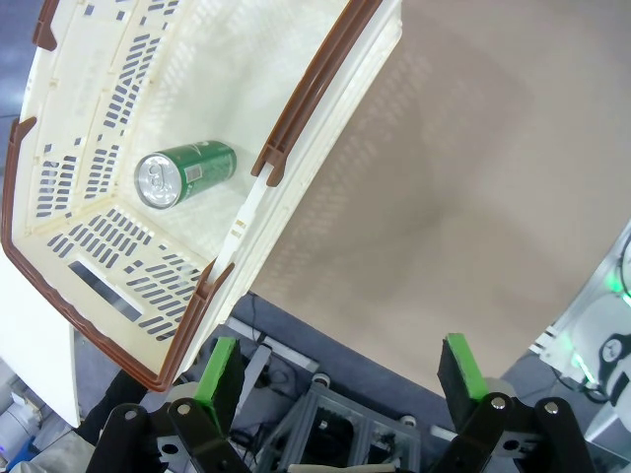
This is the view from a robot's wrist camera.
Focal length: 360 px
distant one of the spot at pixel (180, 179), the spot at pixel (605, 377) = spot at pixel (605, 377)
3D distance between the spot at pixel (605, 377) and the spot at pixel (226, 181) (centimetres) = 62.5
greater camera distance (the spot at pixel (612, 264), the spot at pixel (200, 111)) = spot at pixel (612, 264)
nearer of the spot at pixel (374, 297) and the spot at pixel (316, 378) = spot at pixel (374, 297)
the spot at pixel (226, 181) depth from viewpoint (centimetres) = 42.1
